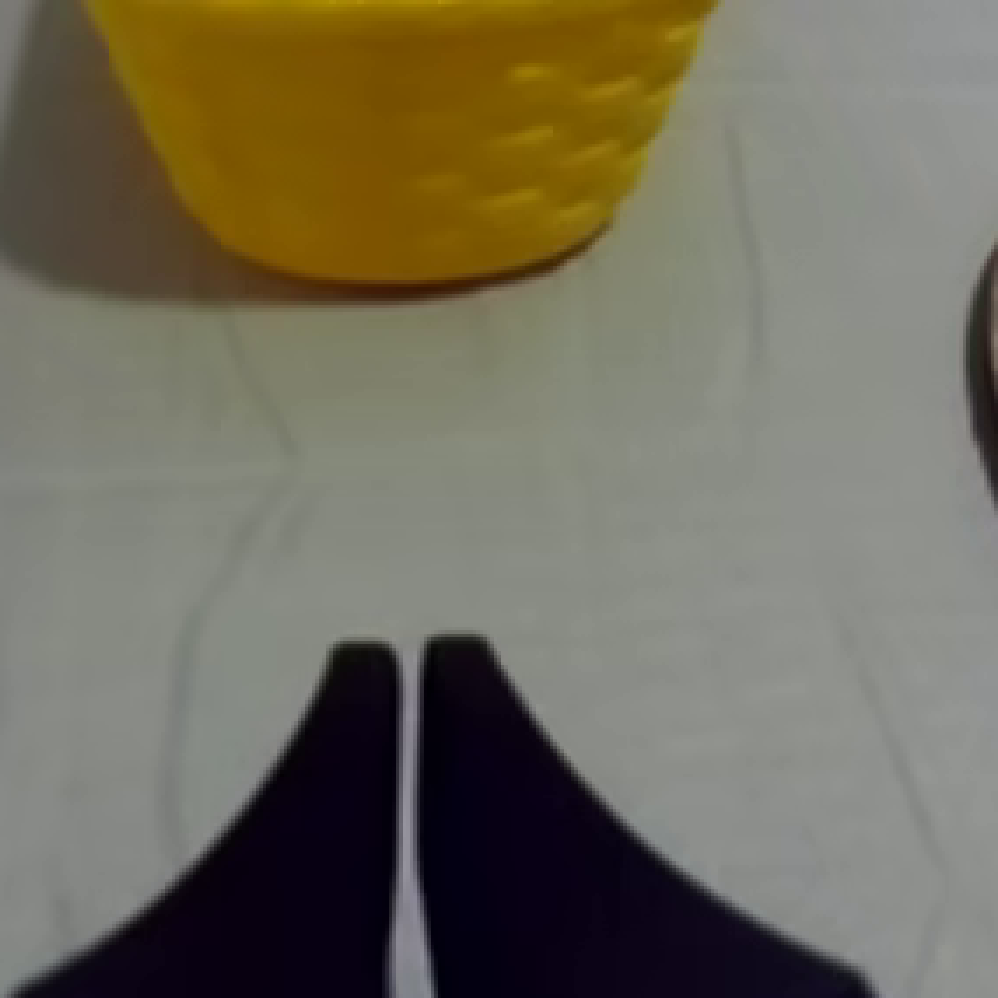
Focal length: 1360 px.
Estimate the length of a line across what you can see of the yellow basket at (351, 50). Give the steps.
Real size: about 16.8 cm
Edge pixels: (99, 26), (698, 26)
Size in the image = 698 - 99 = 599 px
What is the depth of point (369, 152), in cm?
37.3
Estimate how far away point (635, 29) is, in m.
0.354
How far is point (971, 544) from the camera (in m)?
0.356
